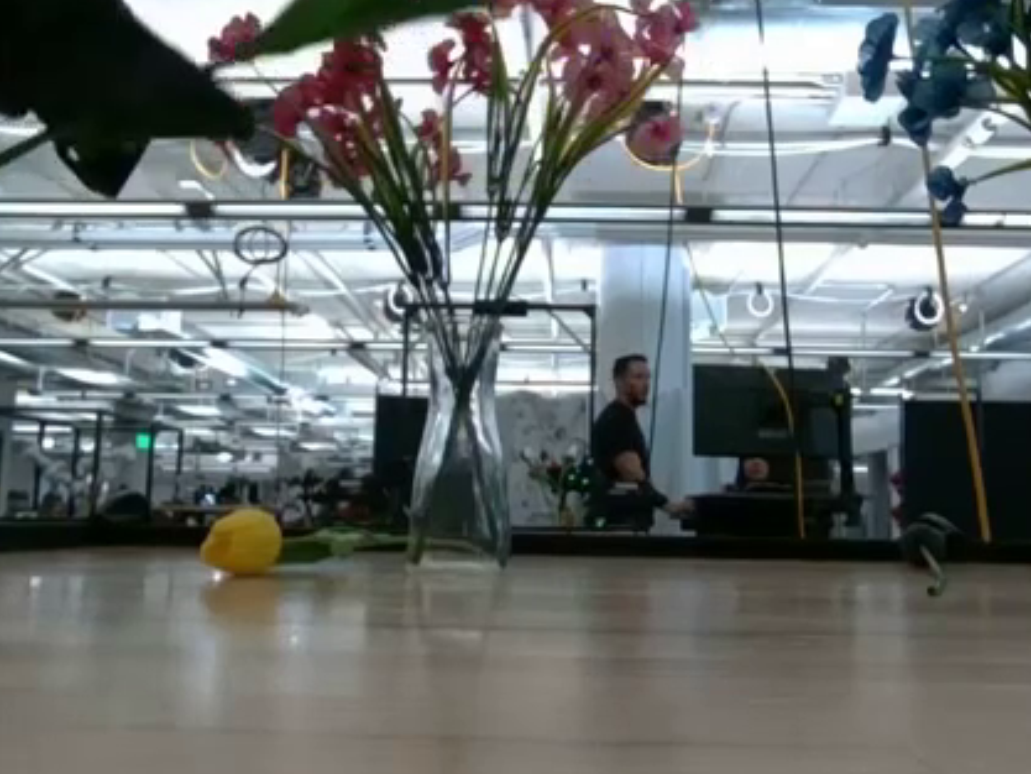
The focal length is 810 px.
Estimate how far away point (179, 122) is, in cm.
30.8
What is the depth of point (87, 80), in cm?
29.2
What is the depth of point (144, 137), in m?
0.322
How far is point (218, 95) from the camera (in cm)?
31.0
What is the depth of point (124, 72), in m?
0.299
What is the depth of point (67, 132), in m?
0.321
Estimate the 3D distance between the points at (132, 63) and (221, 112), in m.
0.034
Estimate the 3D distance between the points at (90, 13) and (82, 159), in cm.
8.3
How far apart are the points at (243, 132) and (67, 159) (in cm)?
10.3
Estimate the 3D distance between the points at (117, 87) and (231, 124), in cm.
4.0
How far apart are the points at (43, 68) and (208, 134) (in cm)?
5.7
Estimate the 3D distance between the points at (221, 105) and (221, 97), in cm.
0.3
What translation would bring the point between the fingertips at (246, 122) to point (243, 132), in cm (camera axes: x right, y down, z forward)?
-0.1, 0.4, 0.0
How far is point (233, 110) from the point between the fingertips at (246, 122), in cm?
0.7
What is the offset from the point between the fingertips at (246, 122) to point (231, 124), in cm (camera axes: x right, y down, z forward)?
-0.4, 0.3, -0.6
